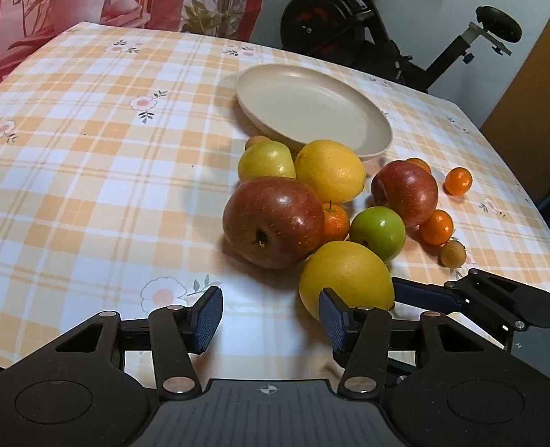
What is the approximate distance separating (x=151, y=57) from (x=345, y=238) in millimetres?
369

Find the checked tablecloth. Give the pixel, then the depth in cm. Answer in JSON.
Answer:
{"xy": [82, 173], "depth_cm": 22.3}

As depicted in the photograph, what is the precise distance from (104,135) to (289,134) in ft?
0.630

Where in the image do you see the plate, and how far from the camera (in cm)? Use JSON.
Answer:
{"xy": [379, 136], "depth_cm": 35.7}

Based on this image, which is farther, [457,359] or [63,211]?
[63,211]

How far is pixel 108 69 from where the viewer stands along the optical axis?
330 mm

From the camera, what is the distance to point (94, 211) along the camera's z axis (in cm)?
20.5

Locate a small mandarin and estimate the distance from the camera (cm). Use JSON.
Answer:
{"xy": [335, 223], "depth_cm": 22.6}

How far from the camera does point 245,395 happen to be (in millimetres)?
58

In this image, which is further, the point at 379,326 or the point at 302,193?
the point at 302,193

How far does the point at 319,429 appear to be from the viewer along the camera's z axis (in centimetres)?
4.8

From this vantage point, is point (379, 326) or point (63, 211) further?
point (63, 211)

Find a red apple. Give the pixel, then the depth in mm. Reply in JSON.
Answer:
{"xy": [274, 223], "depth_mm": 178}

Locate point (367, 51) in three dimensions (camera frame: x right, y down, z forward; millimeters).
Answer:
(423, -777, 1199)

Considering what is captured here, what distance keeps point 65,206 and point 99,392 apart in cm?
20.1

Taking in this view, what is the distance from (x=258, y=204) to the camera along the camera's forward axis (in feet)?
0.592

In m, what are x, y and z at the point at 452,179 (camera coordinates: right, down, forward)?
(0.224, -0.055, 0.340)

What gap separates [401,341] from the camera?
9.6 centimetres

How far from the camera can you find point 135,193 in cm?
22.7

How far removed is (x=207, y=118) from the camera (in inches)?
12.22

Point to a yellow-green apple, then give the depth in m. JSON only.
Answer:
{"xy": [267, 161], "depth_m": 0.231}

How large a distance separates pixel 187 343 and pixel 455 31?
1625 mm
